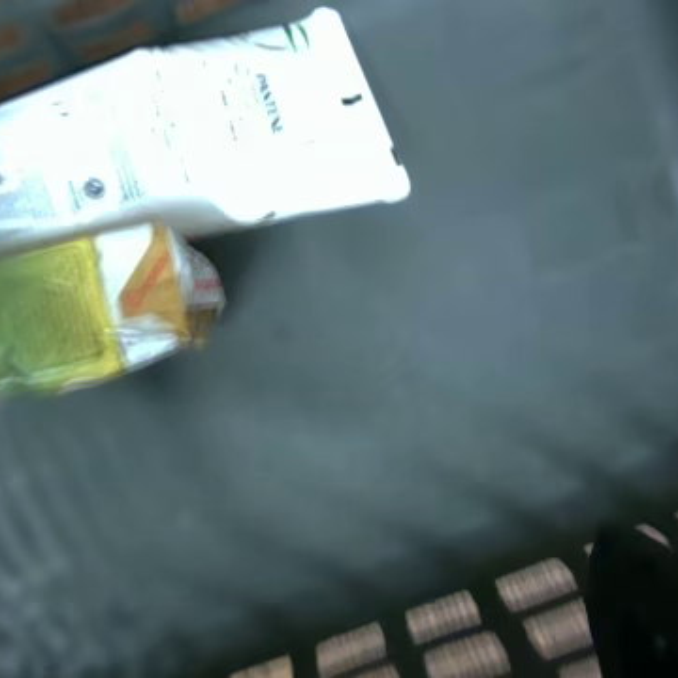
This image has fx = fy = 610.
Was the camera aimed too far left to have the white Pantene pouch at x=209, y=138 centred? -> no
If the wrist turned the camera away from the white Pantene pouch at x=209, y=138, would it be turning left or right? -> right
